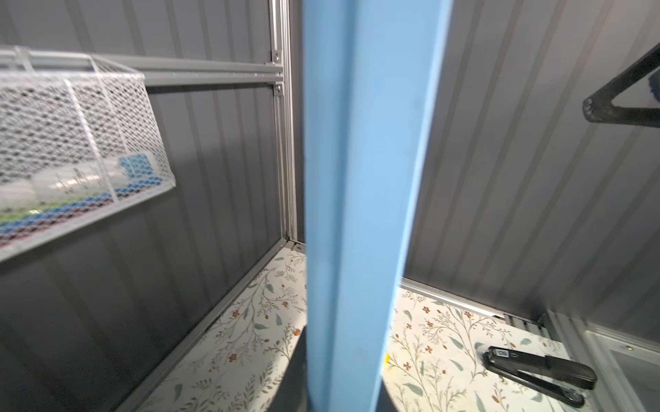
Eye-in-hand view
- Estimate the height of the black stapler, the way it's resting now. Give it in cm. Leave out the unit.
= 7.1
